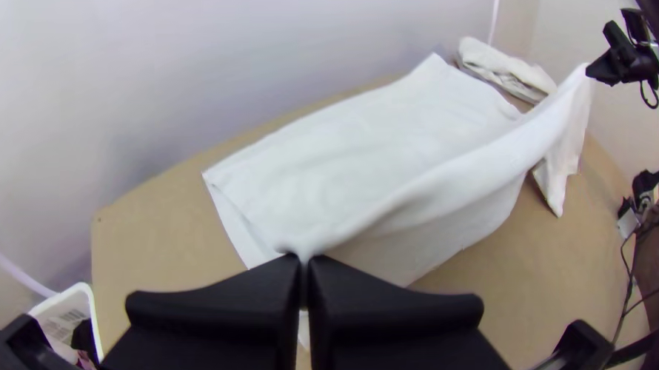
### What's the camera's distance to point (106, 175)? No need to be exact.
I'd say 39 cm.

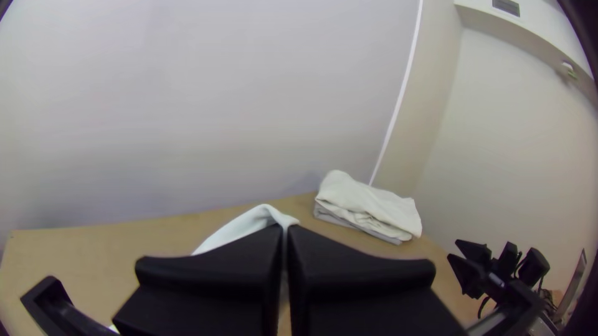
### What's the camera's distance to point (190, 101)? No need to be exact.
I'd say 45 cm.

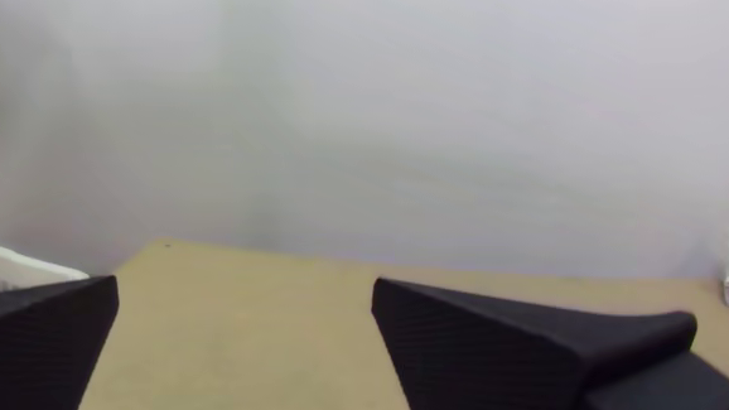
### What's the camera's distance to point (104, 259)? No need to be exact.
I'd say 63 cm.

